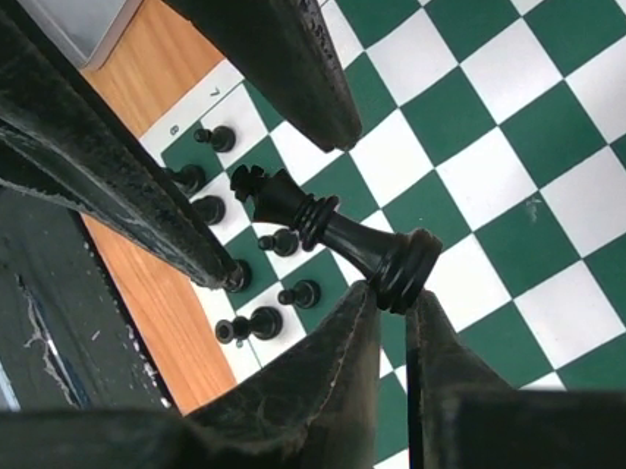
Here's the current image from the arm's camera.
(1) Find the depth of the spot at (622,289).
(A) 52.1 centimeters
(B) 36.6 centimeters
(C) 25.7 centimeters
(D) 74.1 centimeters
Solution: C
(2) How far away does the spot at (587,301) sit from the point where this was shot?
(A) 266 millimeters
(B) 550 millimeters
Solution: A
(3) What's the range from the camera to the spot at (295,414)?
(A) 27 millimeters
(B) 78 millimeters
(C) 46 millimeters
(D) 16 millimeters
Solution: B
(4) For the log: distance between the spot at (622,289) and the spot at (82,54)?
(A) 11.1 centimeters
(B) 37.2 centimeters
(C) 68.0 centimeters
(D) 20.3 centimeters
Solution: B
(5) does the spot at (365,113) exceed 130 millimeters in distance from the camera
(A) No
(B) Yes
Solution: B
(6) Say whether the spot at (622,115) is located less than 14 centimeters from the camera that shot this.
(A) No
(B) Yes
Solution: A
